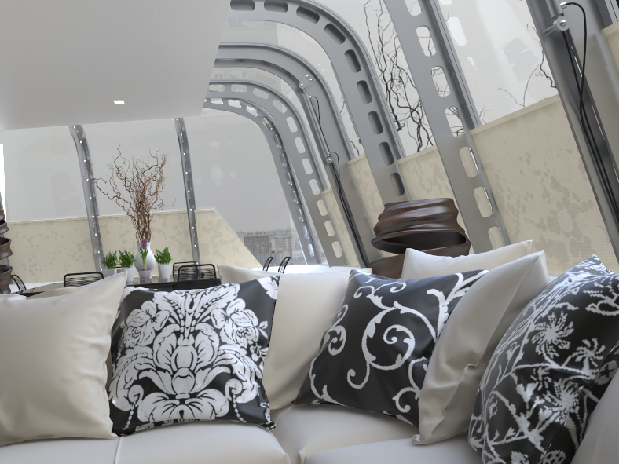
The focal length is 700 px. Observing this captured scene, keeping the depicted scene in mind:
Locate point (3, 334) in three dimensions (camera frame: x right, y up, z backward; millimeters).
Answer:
(-941, -314, -2178)

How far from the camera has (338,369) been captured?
85.4 inches

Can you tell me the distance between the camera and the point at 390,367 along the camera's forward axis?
2.05m

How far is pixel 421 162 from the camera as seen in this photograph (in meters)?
5.76

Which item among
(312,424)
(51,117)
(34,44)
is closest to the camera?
(312,424)

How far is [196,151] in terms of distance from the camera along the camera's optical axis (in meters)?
10.9

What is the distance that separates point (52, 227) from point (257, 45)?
5429 millimetres

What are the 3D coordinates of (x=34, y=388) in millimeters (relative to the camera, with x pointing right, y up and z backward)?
(-810, -459, -2085)

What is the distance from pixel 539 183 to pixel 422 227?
889 millimetres

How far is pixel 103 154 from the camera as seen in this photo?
10940mm

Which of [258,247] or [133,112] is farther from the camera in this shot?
[258,247]

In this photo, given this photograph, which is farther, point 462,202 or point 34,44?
point 34,44

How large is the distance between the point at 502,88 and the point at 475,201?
2.78 ft

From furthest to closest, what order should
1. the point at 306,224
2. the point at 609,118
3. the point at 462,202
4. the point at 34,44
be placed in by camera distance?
the point at 306,224, the point at 34,44, the point at 462,202, the point at 609,118

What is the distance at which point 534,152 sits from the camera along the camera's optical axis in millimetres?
4097

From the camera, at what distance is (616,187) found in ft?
10.8

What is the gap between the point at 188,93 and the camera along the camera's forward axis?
8.15m

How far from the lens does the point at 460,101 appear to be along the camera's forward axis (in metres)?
4.80

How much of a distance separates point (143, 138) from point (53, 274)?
2.71 m

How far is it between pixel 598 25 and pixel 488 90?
4.20 ft

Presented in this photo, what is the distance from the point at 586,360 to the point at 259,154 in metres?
9.77
